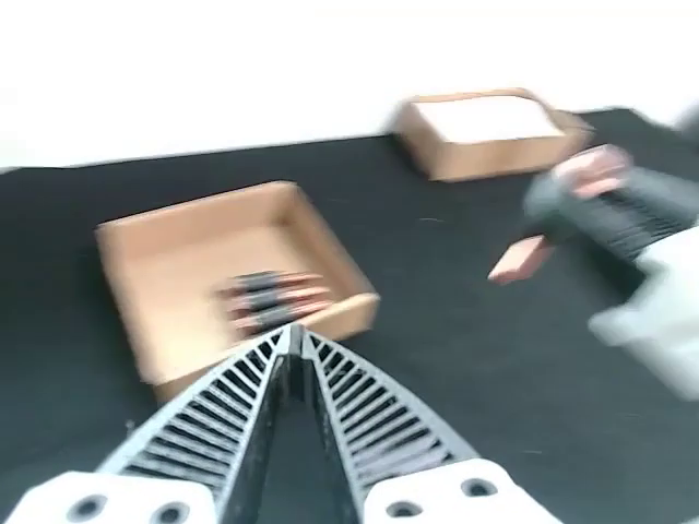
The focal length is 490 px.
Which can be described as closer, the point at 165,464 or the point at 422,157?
the point at 165,464

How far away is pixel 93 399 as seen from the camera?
37.4 cm

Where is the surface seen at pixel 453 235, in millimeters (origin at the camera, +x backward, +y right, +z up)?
(-560, 116, 27)

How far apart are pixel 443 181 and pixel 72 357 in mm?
463

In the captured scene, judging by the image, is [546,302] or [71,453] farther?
[546,302]

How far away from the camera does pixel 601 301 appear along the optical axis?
1.612 feet

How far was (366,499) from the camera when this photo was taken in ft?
0.253

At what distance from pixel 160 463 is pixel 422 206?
54.1 centimetres

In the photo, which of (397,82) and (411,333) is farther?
(397,82)

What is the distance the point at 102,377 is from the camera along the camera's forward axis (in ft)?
1.280

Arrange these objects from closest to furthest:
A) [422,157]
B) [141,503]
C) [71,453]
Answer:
[141,503]
[71,453]
[422,157]

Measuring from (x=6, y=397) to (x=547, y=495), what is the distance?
39.9 centimetres

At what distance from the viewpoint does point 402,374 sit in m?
0.413

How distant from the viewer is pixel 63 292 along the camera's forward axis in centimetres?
46.0

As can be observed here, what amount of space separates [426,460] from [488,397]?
33.7 centimetres

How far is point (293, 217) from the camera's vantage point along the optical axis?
0.538 metres

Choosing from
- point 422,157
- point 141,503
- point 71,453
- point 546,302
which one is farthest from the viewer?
point 422,157

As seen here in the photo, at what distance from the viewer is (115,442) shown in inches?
13.83

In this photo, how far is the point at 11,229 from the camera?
540mm

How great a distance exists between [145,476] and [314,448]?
11.78 inches

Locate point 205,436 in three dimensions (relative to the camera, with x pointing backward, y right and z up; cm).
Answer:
(-9.0, -2.7, -3.2)

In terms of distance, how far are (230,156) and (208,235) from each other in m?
0.189

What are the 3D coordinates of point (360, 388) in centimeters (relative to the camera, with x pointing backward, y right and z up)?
(-10.4, 0.2, -2.7)
